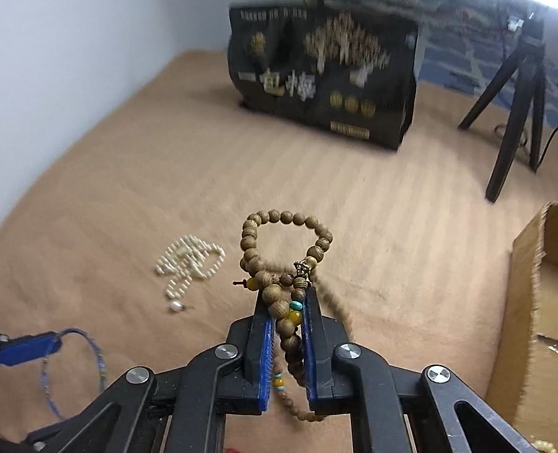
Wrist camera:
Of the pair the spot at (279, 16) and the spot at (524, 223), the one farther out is the spot at (279, 16).
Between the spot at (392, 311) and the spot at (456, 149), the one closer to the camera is the spot at (392, 311).
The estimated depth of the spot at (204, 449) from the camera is 4.3cm.
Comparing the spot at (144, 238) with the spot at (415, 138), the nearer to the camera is the spot at (144, 238).
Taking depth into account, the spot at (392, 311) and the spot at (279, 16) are 31.8cm apart.
